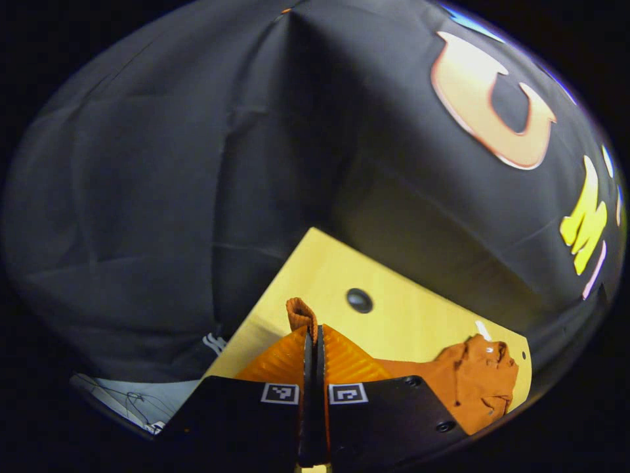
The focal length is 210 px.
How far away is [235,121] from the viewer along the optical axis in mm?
288

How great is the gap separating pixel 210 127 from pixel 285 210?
0.238 meters

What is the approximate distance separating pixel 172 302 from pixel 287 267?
38.5 centimetres

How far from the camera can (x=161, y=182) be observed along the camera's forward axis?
0.272 m

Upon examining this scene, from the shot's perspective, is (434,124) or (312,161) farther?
(312,161)

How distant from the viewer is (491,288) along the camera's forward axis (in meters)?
0.356

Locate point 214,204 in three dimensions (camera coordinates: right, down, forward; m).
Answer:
(-0.200, -0.073, 0.382)

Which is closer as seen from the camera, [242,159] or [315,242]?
[242,159]

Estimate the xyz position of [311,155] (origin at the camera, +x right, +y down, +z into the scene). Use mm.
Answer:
(-7, -158, 336)

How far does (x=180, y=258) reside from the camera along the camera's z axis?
15.47 inches

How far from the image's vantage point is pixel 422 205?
1.044 feet

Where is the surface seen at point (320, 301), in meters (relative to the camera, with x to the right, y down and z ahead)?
(0.008, 0.106, 0.290)

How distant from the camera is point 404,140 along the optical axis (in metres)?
0.266

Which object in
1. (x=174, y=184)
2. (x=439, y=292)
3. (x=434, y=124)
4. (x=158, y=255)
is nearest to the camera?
(x=434, y=124)

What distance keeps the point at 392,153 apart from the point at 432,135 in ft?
0.242

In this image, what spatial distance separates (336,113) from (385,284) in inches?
14.17

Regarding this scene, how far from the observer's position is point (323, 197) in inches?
15.35

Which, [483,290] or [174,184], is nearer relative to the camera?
[174,184]

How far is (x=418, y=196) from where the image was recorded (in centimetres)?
31.2

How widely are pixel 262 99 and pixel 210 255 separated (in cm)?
39.4

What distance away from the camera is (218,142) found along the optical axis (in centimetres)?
30.2

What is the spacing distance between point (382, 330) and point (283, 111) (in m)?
0.431

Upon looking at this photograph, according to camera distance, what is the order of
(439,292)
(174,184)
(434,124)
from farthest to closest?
1. (439,292)
2. (174,184)
3. (434,124)
